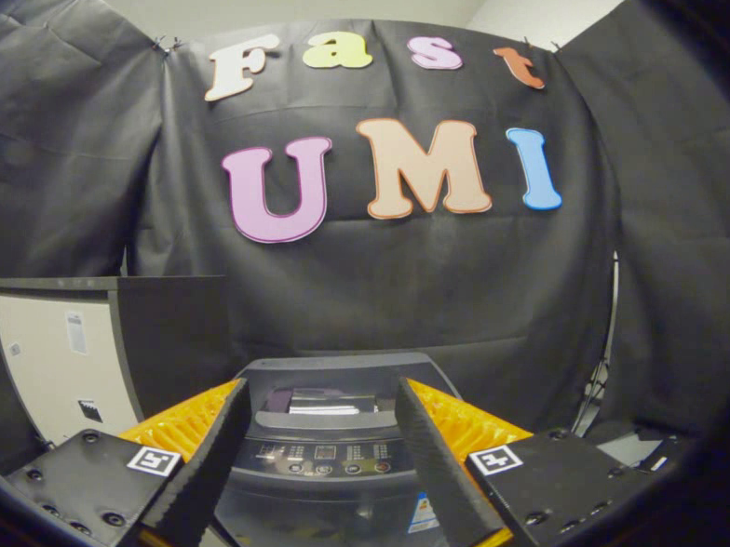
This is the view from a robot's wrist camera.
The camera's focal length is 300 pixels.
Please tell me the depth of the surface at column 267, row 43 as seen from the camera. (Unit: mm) approximately 691 mm
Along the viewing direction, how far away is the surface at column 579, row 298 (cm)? approximately 78.4 cm
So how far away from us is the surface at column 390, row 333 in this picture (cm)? approximately 75.4 cm
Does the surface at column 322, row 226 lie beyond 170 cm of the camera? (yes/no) no
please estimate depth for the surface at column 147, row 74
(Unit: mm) approximately 581 mm
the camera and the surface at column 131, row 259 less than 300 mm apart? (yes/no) no
